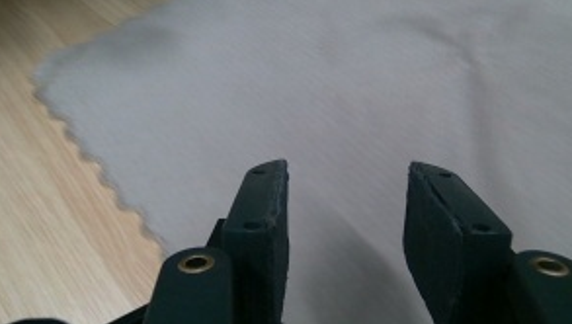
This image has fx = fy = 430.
| the spot at pixel (63, 258) camera distance | 13.5 centimetres. |
| the spot at pixel (356, 180) to the spot at pixel (295, 237) straight line | 2.7 centimetres. |
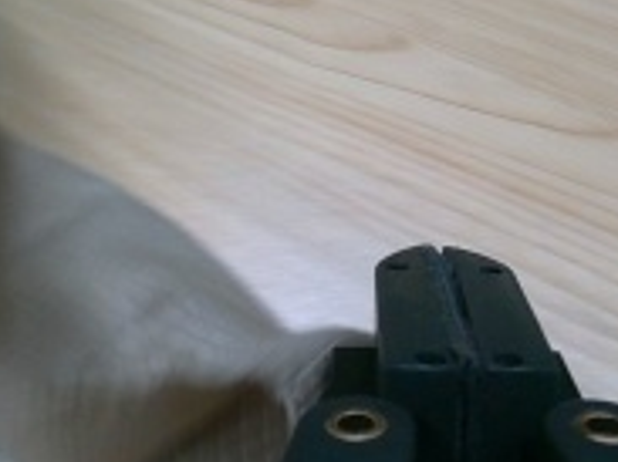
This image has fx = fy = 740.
| the spot at pixel (518, 416) camera distance | 7.4 centimetres. |
| the spot at pixel (153, 28) to the spot at pixel (315, 150) straight line | 6.6 centimetres. |
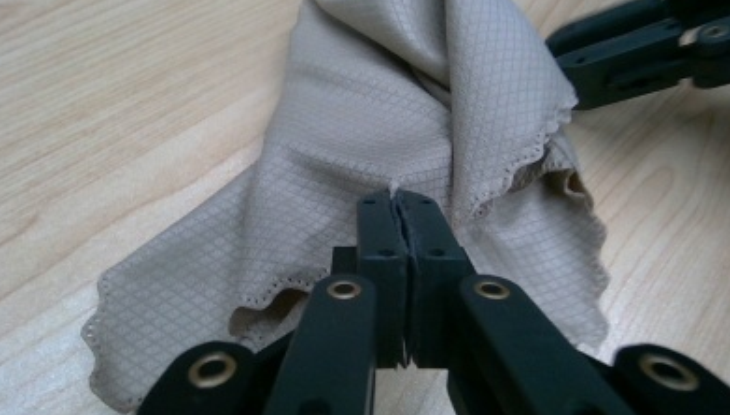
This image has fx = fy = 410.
| the spot at pixel (40, 86) camera distance | 13.9 centimetres. |
| the spot at pixel (372, 47) to the spot at pixel (659, 131) straight line | 13.1 centimetres. |
